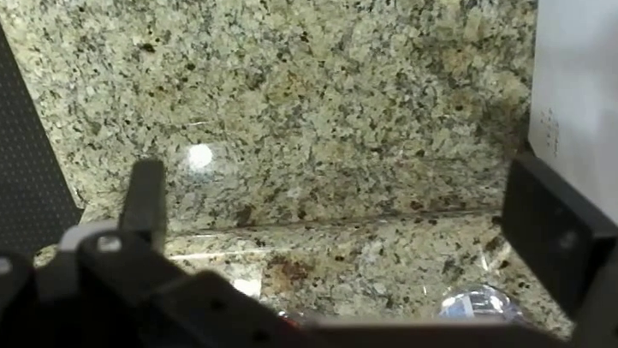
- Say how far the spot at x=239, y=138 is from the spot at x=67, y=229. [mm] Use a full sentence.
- Taking depth into account, the spot at x=239, y=138 and the spot at x=67, y=229 are 1322 mm apart.
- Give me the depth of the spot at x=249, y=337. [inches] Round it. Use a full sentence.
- The camera sees the spot at x=249, y=337 at a depth of 3 in.
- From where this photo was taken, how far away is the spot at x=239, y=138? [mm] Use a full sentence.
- Looking through the camera, the spot at x=239, y=138 is about 598 mm away.
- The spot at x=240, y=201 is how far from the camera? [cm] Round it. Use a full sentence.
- The spot at x=240, y=201 sits 61 cm from the camera.
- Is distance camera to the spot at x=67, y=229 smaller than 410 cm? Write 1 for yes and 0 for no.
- 1
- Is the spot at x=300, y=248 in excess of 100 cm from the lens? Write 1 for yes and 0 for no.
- 0
